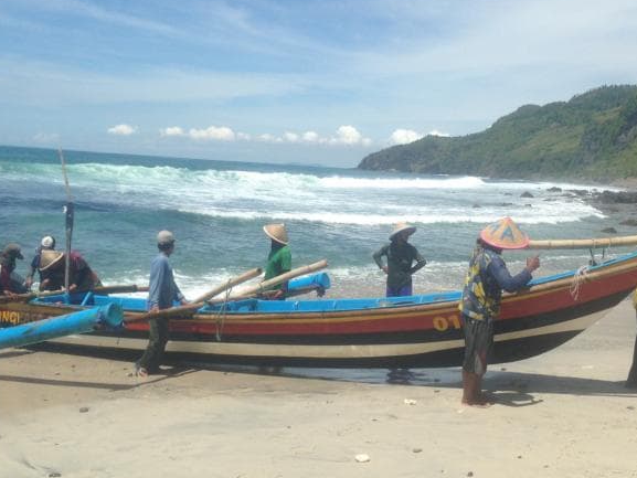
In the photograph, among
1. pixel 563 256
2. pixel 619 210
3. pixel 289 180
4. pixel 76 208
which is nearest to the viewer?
pixel 563 256

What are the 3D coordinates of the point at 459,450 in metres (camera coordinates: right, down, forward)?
(1.10, 1.64, 5.27)

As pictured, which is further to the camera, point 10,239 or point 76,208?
point 76,208

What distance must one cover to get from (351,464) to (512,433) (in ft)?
4.84

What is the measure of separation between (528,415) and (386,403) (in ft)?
4.73

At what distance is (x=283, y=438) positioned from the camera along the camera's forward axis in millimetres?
5857

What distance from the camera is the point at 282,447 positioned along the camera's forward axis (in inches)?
221

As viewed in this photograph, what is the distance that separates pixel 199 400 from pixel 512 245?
12.1ft

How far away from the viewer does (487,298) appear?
655 cm

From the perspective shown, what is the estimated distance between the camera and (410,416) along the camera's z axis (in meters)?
6.34

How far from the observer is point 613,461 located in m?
4.83

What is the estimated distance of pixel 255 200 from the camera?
41834 mm

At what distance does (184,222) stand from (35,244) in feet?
24.7

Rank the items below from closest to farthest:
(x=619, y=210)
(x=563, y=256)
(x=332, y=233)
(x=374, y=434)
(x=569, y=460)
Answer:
(x=569, y=460) → (x=374, y=434) → (x=563, y=256) → (x=332, y=233) → (x=619, y=210)

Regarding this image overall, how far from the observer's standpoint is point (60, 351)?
9800 millimetres

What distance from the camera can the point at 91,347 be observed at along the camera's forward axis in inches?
377

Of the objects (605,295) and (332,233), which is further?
(332,233)

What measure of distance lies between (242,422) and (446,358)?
235cm

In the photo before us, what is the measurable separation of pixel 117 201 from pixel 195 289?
23.2 metres

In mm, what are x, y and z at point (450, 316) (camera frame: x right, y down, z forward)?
(1388, 810, 7164)

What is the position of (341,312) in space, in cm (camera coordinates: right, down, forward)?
(27, 84, 785)

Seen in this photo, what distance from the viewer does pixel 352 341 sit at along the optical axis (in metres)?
7.91
